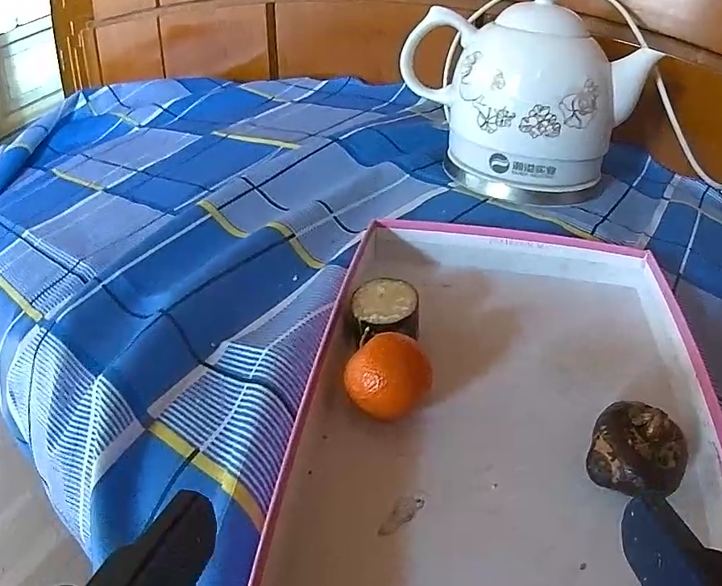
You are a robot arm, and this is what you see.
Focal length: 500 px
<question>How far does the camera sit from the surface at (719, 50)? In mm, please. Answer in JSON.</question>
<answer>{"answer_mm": 380}</answer>
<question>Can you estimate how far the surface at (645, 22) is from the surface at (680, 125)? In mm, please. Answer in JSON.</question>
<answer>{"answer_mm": 124}</answer>
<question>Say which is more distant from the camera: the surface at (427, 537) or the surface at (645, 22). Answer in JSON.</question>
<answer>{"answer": "surface at (645, 22)"}</answer>
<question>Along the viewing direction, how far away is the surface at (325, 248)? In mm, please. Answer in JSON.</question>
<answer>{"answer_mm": 355}</answer>
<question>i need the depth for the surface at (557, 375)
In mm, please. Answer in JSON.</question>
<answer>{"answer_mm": 243}</answer>
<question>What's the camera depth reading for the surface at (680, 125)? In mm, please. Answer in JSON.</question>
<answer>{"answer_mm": 452}</answer>
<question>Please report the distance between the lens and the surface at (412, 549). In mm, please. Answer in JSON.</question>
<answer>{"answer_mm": 173}</answer>
